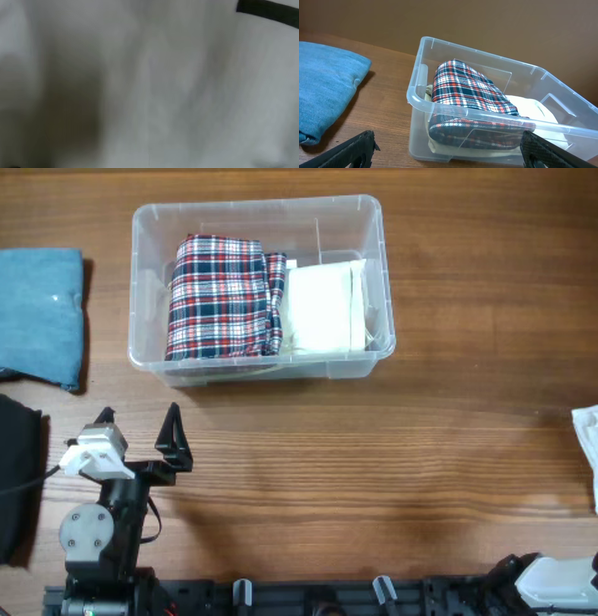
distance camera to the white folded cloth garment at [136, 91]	9 centimeters
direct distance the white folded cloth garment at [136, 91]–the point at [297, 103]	6 centimeters
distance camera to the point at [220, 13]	9 centimeters
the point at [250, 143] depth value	9 centimeters
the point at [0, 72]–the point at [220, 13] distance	9 centimeters
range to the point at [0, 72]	9 centimeters
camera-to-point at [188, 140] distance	9 centimeters
